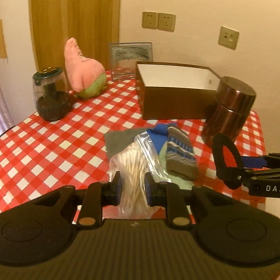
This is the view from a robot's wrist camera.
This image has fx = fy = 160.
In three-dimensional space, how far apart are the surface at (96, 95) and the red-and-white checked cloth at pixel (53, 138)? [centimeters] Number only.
25.4
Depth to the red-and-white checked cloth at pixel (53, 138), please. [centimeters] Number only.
42.5
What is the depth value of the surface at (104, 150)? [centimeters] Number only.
41.3
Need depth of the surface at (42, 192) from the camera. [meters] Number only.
0.299
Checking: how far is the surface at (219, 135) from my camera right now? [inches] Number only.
9.2
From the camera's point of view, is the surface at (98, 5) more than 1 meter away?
no
